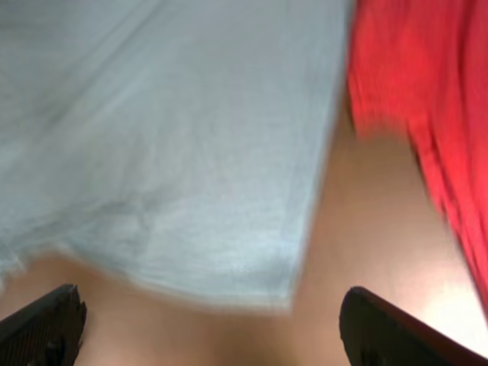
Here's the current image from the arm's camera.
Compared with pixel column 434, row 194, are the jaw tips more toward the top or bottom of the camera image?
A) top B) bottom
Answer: B) bottom
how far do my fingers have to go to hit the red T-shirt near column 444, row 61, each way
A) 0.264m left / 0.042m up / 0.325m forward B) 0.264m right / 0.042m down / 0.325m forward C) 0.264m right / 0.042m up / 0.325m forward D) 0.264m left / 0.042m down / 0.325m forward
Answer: C) 0.264m right / 0.042m up / 0.325m forward
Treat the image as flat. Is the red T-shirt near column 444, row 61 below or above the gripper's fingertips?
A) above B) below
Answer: A) above
